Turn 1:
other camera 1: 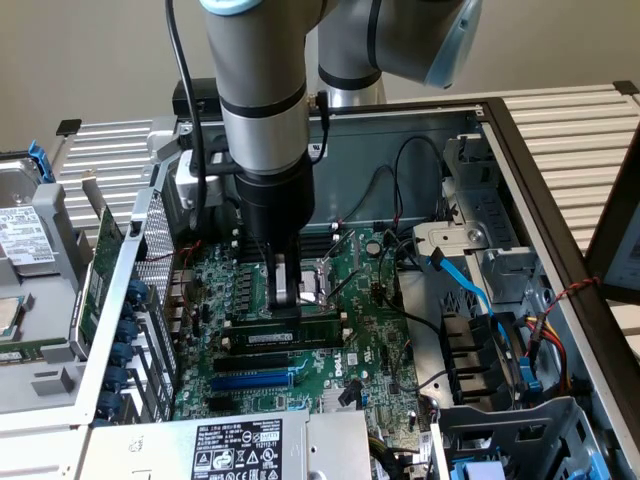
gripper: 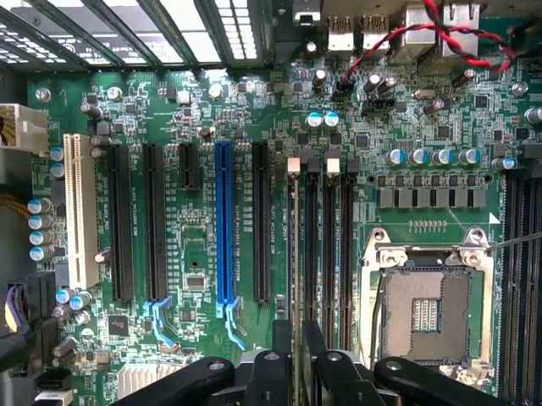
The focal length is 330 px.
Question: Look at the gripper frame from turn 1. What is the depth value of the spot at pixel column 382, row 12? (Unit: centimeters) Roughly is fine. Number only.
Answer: 16

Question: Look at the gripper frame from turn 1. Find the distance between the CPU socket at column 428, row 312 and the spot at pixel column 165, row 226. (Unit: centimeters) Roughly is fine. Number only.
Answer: 16

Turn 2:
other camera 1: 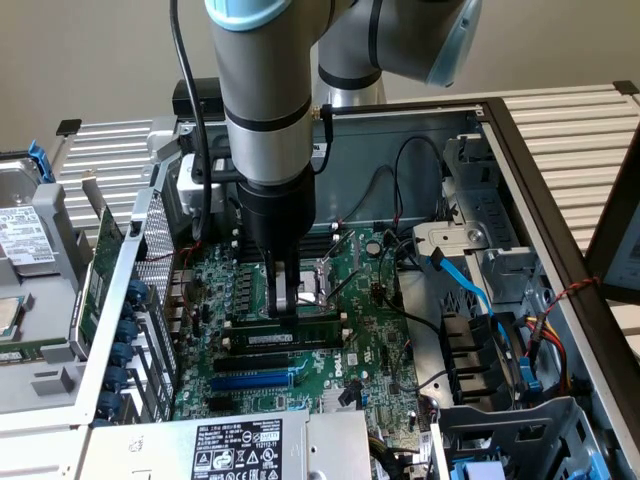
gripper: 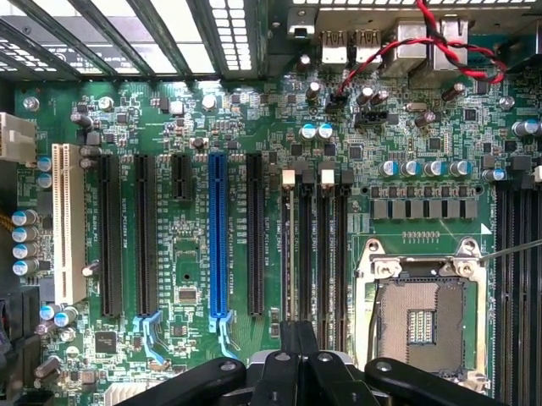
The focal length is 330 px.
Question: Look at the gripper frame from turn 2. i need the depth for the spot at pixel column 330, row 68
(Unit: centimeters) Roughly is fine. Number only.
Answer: 18

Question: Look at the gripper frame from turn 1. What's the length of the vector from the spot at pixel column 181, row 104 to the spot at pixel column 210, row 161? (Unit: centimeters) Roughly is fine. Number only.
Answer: 4

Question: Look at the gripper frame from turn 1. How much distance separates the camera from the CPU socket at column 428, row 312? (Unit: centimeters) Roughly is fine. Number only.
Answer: 19

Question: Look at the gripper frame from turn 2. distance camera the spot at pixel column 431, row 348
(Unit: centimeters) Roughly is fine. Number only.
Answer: 19

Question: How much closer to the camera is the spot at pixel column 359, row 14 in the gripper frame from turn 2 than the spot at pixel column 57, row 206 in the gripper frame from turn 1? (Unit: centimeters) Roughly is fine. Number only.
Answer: 4

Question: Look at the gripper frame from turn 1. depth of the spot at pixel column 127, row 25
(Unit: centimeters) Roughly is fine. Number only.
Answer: 14

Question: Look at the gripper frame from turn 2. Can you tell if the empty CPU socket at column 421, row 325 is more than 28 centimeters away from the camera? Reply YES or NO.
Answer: NO

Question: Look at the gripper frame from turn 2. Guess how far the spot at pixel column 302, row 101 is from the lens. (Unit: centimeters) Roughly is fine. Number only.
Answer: 19

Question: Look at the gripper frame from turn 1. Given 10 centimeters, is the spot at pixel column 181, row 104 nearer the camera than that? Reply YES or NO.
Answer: NO

